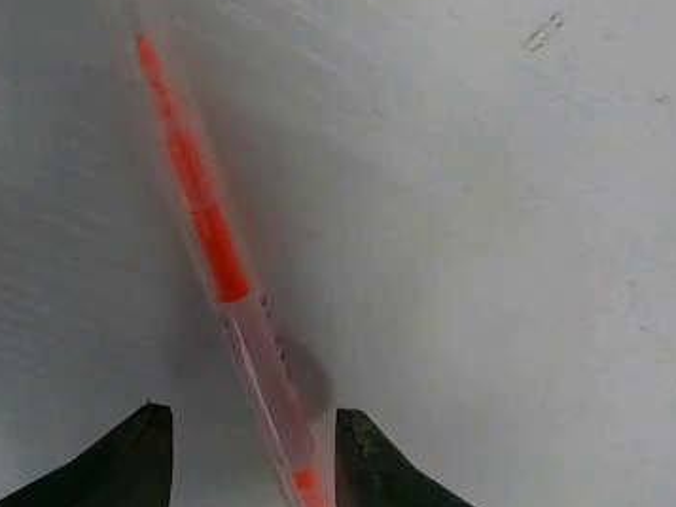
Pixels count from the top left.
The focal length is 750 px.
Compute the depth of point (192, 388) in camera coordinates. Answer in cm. I'd estimate 15.1 centimeters.
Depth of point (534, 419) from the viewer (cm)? Estimated at 17.4 centimeters.
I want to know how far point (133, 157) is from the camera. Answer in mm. 121 millimeters, roughly.
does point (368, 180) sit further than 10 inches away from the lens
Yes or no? No.
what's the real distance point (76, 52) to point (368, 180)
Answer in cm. It's about 5.1 centimeters.
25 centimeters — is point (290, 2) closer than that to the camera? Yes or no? Yes.
